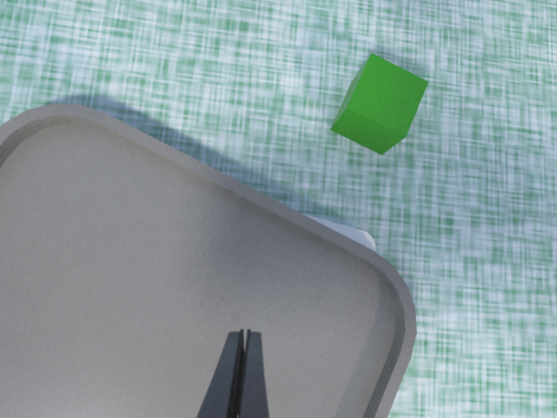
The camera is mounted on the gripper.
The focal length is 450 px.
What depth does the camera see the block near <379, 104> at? About 20.9cm.
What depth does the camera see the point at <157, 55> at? About 23.0cm.
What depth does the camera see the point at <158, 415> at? About 19.9cm.
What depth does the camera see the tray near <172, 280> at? About 20.9cm.
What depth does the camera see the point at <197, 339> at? About 20.7cm.
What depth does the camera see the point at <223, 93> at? About 23.1cm.
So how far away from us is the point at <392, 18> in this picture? It's 25.3cm away.
